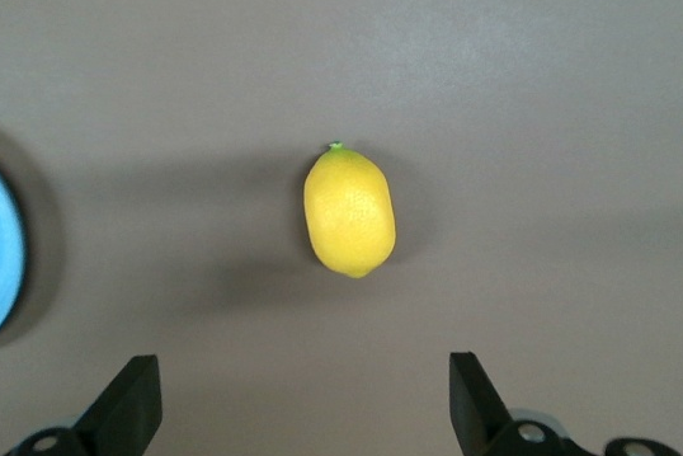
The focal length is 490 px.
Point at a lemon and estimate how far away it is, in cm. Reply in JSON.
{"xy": [348, 210], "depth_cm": 30.8}
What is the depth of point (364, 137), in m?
0.355
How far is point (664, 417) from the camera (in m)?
0.381
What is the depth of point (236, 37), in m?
0.347
